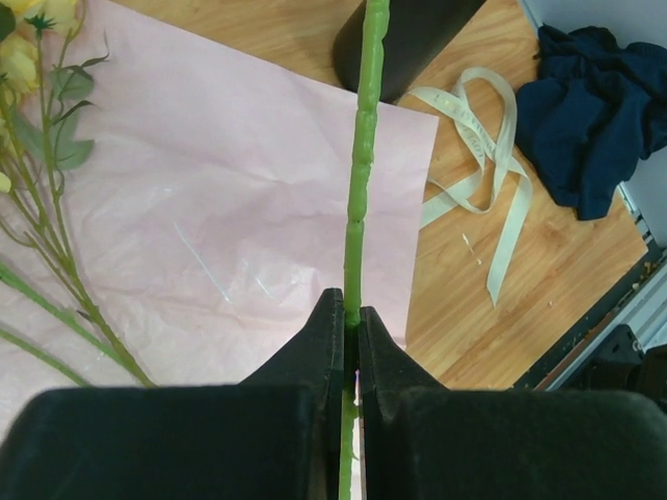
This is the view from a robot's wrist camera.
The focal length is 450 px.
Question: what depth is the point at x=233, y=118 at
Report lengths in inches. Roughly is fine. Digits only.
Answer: 18

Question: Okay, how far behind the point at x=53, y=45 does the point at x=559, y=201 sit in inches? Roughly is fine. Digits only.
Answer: 8

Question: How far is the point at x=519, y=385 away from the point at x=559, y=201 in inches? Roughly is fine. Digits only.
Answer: 10

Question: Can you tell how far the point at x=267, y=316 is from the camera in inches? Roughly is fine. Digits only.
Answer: 17

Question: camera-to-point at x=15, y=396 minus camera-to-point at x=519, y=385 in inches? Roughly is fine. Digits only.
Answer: -7

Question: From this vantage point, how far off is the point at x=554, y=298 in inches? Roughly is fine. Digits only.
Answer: 23

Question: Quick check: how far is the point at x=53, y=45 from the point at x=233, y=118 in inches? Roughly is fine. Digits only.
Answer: 6

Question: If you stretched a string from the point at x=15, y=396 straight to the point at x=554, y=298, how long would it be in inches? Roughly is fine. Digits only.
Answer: 23

